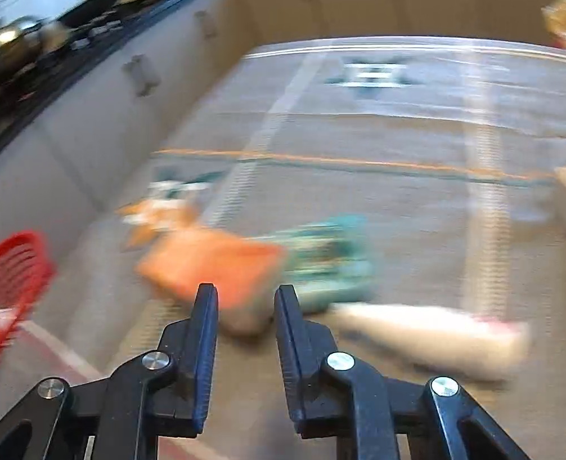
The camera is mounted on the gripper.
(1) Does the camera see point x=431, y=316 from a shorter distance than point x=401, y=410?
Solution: nope
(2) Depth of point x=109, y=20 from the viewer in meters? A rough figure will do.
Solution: The camera is 1.03 m from point x=109, y=20.
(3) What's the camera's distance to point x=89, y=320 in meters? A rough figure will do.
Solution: 0.24 m from the camera.
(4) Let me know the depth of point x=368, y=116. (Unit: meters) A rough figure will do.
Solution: Looks like 0.31 m.
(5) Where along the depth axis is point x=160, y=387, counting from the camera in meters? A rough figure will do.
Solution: It's about 0.07 m away.
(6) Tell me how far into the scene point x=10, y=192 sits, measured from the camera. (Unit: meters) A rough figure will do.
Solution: 0.66 m.
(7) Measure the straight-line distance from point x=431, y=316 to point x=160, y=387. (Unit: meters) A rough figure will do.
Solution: It comes to 0.13 m.
